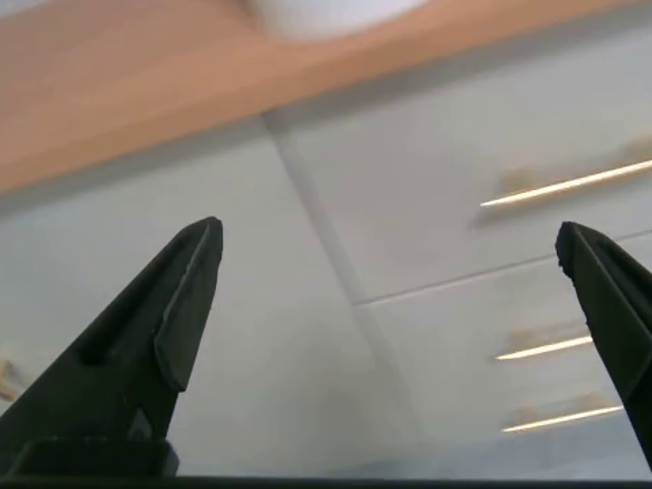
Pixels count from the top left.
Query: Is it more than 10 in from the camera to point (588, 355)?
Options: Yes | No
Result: Yes
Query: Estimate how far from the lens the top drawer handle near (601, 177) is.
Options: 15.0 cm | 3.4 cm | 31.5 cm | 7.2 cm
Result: 31.5 cm
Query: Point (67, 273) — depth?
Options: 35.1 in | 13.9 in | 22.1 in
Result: 13.9 in
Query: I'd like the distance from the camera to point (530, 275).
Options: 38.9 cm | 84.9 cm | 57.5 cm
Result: 38.9 cm
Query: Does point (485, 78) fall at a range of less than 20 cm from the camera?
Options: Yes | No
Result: No
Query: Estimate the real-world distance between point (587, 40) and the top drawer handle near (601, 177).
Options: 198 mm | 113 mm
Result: 113 mm
